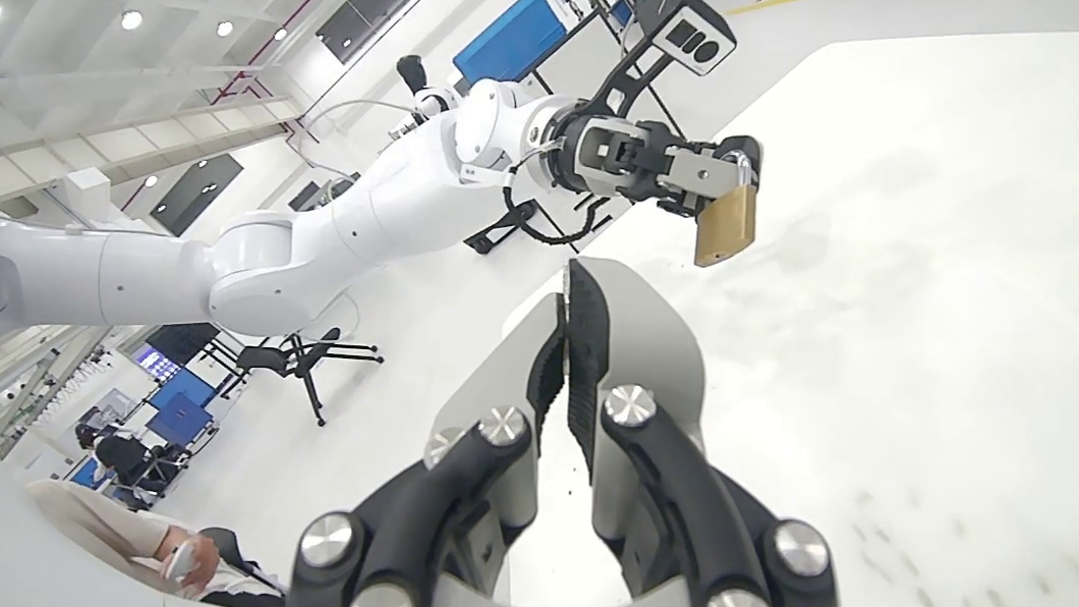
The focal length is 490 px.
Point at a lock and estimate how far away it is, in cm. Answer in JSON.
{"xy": [725, 225], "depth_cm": 31.4}
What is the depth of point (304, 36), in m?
5.785
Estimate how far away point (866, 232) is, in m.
0.352
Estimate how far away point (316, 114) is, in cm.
588.3
